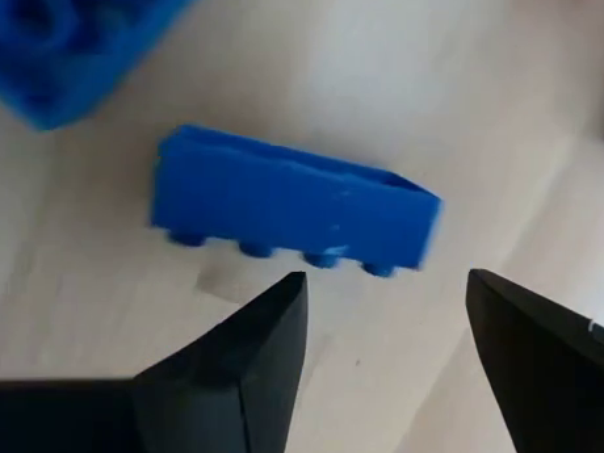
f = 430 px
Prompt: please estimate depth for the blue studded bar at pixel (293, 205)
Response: 3.7 inches

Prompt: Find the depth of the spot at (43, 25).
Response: 3.5 inches

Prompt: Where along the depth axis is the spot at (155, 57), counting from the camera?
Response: 4.4 inches

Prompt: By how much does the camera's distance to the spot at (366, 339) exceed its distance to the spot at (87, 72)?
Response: 2.2 inches

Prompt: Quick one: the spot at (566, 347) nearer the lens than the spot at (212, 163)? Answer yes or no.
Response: Yes

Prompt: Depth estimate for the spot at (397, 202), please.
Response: 3.8 inches

